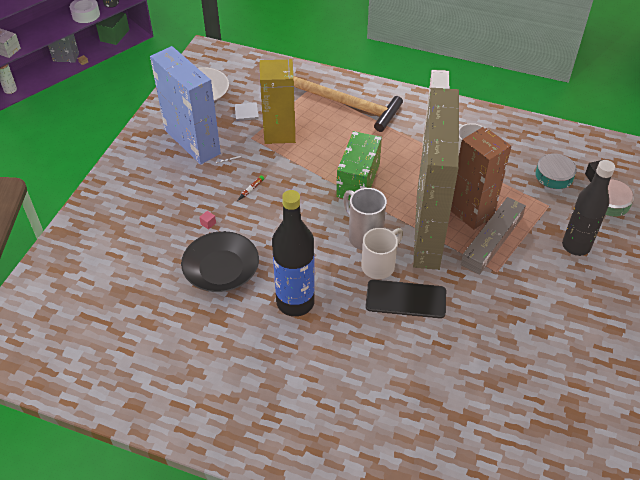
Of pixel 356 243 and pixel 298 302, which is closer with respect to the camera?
pixel 298 302

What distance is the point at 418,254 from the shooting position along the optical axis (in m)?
1.60

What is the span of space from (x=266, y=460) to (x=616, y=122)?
241.6cm

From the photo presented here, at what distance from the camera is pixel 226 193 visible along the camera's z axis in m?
1.77

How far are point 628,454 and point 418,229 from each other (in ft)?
1.78

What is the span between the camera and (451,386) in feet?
4.80

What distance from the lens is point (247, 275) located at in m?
1.61

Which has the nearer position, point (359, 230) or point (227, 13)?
point (359, 230)

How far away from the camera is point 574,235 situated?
5.330ft

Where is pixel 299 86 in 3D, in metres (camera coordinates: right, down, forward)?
(-0.051, -0.379, 1.985)

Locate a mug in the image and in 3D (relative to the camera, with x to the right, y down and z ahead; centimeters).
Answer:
(364,221), at (8.9, -3.7, 160.0)

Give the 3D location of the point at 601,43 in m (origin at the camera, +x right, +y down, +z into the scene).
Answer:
(1.250, -0.872, 3.570)

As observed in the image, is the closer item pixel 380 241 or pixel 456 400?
pixel 456 400

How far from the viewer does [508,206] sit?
1.70 meters

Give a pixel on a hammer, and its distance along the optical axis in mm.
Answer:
(354,102), 1937 mm

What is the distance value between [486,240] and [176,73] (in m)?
0.74

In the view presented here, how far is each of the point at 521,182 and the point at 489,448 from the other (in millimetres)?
656

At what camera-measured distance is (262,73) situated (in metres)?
1.74

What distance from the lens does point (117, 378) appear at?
147.5cm
